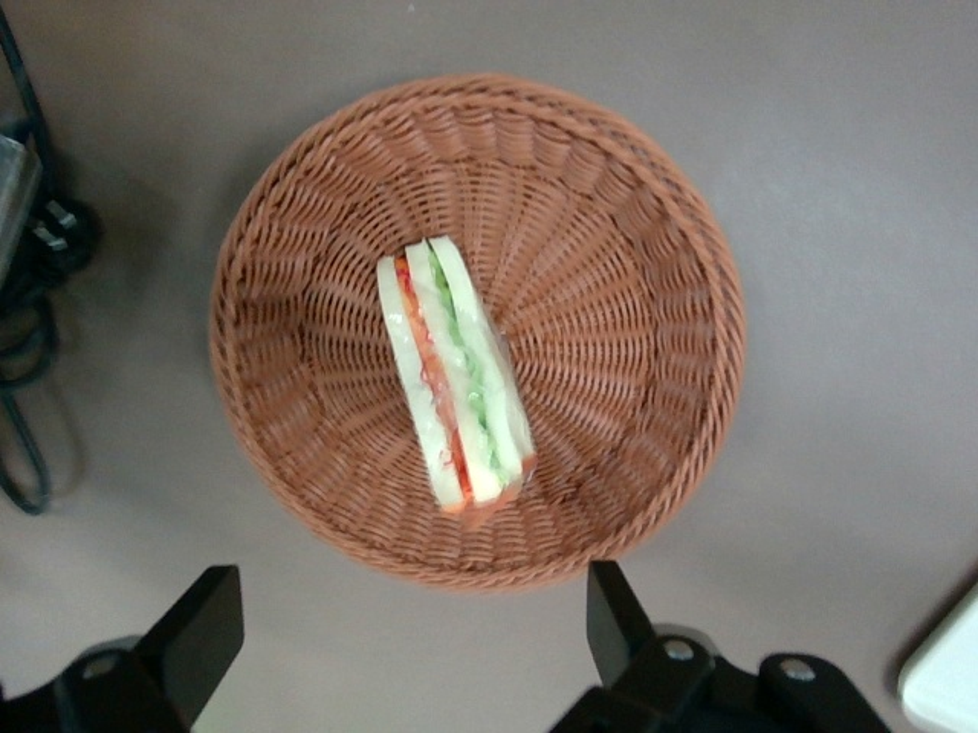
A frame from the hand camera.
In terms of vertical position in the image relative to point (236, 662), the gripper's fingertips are further up.
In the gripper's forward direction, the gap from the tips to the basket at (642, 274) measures 201mm.
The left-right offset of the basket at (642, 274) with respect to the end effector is 101mm right.
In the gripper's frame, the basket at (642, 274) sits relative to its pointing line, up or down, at 79mm up.
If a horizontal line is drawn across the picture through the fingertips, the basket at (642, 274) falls above it.
